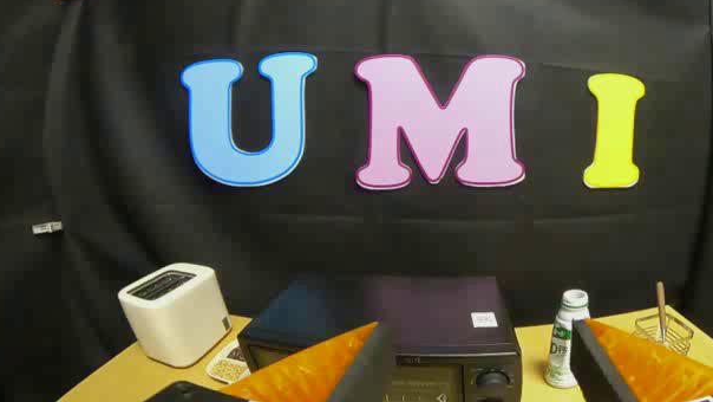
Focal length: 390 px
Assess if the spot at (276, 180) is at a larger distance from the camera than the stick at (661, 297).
yes
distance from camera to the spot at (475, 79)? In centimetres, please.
75.9 centimetres
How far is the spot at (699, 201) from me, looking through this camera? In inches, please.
29.6 inches
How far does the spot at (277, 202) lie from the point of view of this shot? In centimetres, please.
84.1 centimetres
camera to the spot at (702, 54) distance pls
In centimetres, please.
67.5 centimetres
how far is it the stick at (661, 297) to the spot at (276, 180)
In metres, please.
0.794 metres
